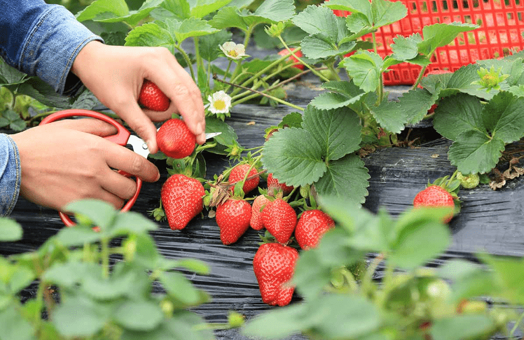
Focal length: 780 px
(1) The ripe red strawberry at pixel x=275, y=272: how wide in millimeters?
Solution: around 29mm
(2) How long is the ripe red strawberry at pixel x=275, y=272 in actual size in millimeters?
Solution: around 46mm
